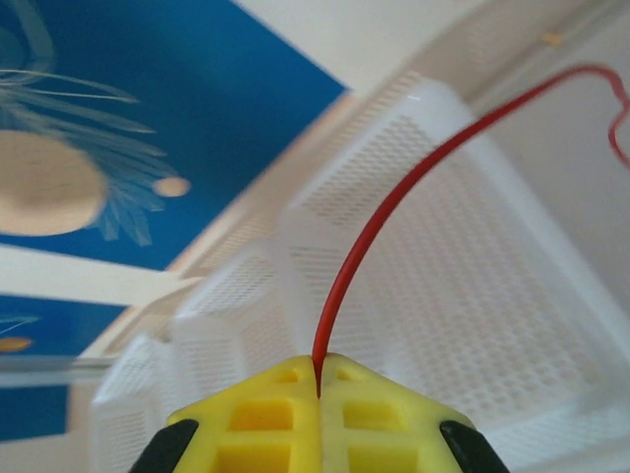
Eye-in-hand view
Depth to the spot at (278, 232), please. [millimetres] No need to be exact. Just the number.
495
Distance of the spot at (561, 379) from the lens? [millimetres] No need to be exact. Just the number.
341
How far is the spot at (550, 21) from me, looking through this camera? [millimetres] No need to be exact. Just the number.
420
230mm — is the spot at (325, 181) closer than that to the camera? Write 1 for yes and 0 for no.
0
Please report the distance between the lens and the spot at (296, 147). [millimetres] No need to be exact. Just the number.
480
